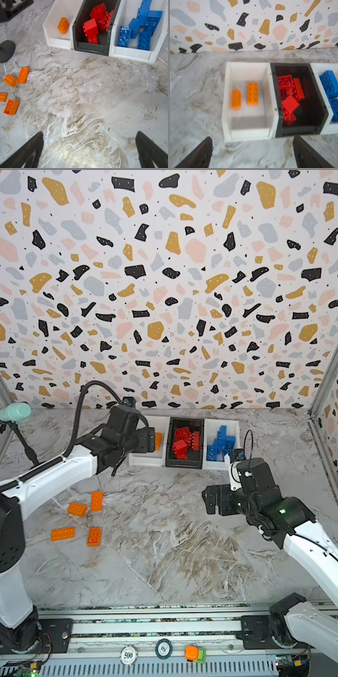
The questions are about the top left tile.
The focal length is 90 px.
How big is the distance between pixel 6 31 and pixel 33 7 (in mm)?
198

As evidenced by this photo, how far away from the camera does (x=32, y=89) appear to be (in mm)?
376

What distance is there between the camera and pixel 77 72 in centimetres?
33.1

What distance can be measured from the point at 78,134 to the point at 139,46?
0.296m

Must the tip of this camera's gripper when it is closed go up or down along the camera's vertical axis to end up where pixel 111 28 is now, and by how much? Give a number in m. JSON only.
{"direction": "up", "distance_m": 0.186}

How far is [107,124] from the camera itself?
25.4 centimetres

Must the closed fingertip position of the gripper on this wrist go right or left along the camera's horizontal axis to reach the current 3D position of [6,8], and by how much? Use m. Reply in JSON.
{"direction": "left", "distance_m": 0.130}

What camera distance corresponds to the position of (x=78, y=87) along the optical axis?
31.4 centimetres

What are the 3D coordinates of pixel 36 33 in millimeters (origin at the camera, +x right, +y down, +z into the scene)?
(-225, -226, 463)

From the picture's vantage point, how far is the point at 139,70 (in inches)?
10.44

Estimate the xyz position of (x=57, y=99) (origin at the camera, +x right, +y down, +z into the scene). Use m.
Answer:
(-0.090, 0.048, 0.328)

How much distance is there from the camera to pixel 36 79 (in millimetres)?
382

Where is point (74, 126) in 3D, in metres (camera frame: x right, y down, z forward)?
(-0.026, 0.118, 0.283)

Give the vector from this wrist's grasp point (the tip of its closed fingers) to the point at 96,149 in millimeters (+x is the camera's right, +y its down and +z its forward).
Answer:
(28, 111, 153)

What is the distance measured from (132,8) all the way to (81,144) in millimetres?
420

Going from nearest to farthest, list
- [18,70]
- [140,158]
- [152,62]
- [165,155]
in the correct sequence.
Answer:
[165,155] < [140,158] < [152,62] < [18,70]

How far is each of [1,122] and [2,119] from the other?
0.034 feet

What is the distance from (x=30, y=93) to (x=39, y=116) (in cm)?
9.7

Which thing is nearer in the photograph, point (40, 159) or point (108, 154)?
point (108, 154)

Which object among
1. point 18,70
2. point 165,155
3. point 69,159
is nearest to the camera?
point 165,155

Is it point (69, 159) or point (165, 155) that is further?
point (69, 159)

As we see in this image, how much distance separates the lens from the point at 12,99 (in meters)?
0.395

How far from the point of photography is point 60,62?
36.8 cm

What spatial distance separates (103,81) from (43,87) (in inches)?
8.85

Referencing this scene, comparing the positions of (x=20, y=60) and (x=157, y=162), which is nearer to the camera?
(x=157, y=162)

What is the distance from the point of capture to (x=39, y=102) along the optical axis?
347 mm

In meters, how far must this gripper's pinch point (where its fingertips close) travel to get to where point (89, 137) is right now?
0.189
